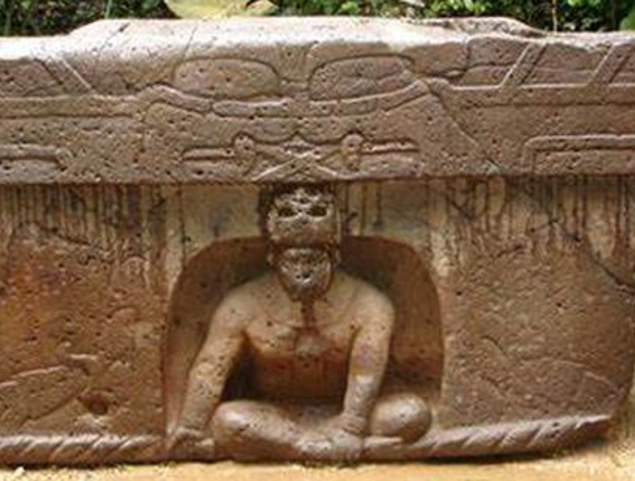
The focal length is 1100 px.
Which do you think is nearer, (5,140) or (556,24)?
(5,140)

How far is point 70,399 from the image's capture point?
11.8ft

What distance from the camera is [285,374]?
3721mm

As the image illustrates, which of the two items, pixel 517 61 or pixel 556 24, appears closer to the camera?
pixel 517 61

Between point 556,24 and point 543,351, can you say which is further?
point 556,24

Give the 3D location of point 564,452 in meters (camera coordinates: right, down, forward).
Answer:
(0.83, 0.71, 3.70)

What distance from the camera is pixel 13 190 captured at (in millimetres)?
3462

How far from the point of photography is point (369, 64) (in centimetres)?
332

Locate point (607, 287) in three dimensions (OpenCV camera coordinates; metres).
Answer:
(0.95, 0.15, 3.58)

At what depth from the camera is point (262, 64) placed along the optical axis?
3.32m

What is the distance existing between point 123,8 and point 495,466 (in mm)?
4374

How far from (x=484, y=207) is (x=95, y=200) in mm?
1232

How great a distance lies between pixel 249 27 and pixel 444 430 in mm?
1448

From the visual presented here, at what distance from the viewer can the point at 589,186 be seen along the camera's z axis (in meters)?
3.53

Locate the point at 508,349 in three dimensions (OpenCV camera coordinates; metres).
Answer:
(0.62, 0.36, 3.59)

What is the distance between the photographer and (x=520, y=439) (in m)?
3.62

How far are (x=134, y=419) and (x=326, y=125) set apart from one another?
115 cm

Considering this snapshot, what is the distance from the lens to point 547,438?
3631 millimetres

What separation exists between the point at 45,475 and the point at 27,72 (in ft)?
4.26

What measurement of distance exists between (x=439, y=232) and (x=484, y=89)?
1.58 ft

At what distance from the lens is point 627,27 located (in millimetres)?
5869
